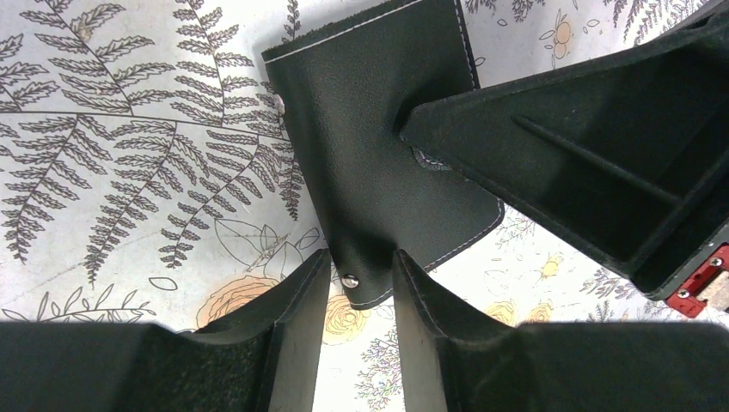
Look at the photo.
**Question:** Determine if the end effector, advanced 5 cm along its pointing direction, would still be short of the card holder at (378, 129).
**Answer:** No

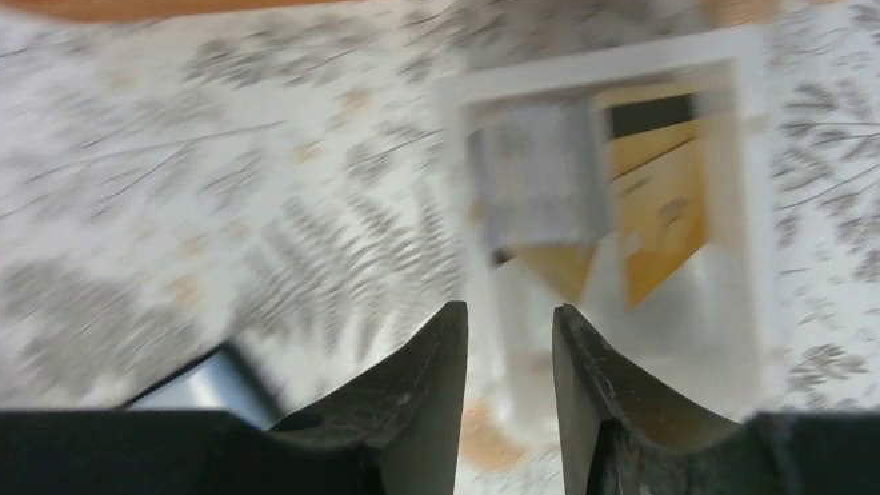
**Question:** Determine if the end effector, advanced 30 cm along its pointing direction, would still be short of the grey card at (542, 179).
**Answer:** No

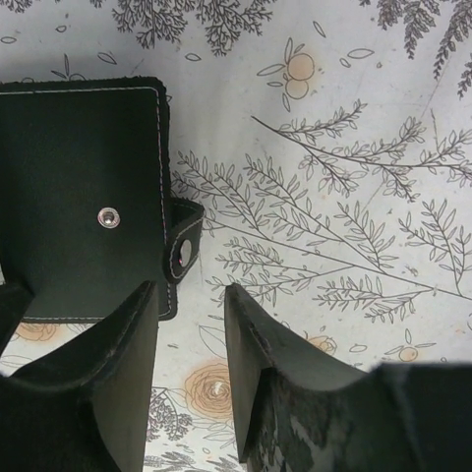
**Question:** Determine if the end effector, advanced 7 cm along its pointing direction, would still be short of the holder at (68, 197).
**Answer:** No

